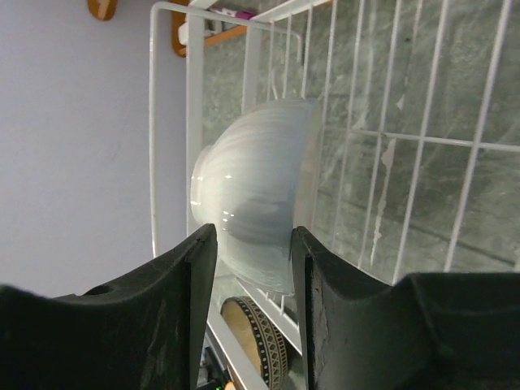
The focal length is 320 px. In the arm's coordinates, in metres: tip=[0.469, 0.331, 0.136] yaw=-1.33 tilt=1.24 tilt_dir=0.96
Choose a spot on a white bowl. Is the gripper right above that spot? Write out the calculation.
White bowl: at (255, 179)
Spot straight below the gripper: (259, 228)
Gap right in the image ≈ 0.000 m
Gap up in the image ≈ 0.024 m
Image right, in the arm's axes = (cos(yaw), sin(yaw)) = (cos(-1.33), sin(-1.33)) = (0.238, -0.971)
Image up, in the arm's axes = (-sin(yaw), cos(yaw)) = (0.971, 0.238)
Move = gap right × image right + gap up × image up = 0.000 × (0.238, -0.971) + 0.024 × (0.971, 0.238) = (0.023, 0.006) m
New position = tip + move = (0.469, 0.331) + (0.023, 0.006) = (0.492, 0.337) m
Distance to move = √(0.023² + 0.006²) = 0.024 m
Lined up (within 0.02 m)? 0.024 ≥ 0.02, so no
